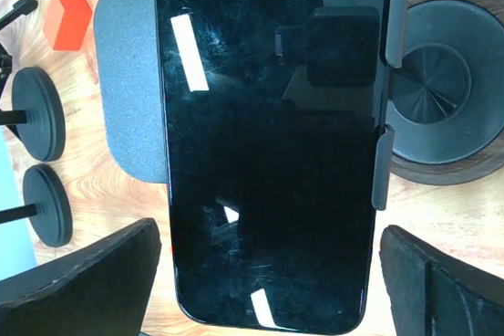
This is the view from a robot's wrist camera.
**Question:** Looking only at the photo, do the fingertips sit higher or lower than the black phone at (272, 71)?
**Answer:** lower

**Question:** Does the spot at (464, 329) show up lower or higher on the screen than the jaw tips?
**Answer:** lower

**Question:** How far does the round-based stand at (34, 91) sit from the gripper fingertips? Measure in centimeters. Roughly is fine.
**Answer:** 42 centimeters

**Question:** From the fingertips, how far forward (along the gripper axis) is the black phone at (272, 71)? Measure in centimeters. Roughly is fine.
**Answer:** 1 centimeter

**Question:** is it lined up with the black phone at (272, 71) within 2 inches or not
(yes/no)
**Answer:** no

